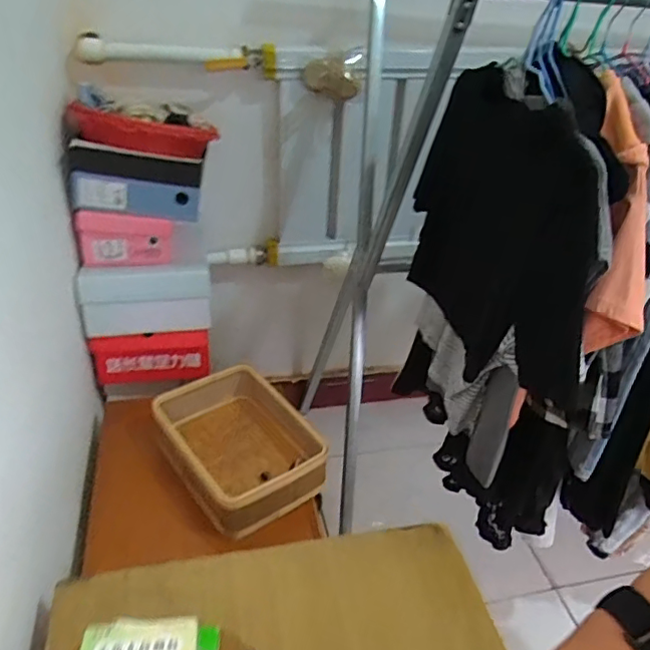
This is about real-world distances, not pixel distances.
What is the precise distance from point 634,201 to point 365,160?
67.4 cm

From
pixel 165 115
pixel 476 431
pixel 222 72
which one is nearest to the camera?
pixel 476 431

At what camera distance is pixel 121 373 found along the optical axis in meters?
1.140

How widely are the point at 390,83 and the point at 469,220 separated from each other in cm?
45.7

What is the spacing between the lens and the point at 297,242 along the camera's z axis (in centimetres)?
148.7

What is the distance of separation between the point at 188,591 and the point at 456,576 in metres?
0.330

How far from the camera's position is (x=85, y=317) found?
1.073 metres

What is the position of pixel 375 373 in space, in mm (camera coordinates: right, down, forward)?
(160, 153, 1793)

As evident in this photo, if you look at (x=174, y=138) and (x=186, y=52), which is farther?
(x=186, y=52)

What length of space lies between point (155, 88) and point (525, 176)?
803mm

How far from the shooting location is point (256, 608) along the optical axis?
0.660 m

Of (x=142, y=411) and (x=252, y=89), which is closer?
(x=142, y=411)

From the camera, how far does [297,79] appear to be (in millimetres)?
1186

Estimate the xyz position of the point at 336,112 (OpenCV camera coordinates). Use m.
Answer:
(0.025, -0.461, 1.234)

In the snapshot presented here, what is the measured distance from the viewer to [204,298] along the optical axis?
108.8 centimetres

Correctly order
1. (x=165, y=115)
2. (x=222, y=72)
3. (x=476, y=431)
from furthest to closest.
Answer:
(x=222, y=72) > (x=165, y=115) > (x=476, y=431)

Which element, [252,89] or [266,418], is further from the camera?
[252,89]

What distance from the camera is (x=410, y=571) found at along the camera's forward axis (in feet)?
2.351

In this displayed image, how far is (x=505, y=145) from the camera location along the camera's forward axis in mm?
774

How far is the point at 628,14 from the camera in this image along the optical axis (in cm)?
72.8

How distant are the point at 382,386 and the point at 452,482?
0.643 meters

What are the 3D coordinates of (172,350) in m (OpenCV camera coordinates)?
(-0.307, 0.051, 1.139)

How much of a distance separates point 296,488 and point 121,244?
562 millimetres
